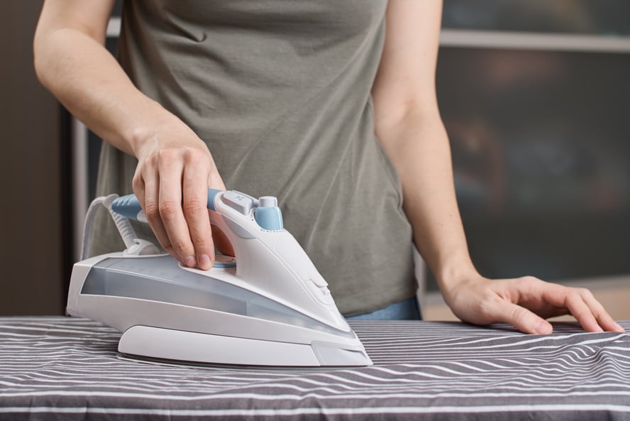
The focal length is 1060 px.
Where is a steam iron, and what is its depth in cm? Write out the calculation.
Position in the image: (216, 297)
Edges: (74, 270), (355, 334)
Size in pixels = sqrt((355 - 74)^2 + (334 - 270)^2) = 288 px
Actual size: about 27.5 cm
Distance from the camera = focal length * actual size / size in pixels = 1060 * 27.5 / 288 = 101.2 cm
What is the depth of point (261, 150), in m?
1.268
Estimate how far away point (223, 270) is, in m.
1.045
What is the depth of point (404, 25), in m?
1.416
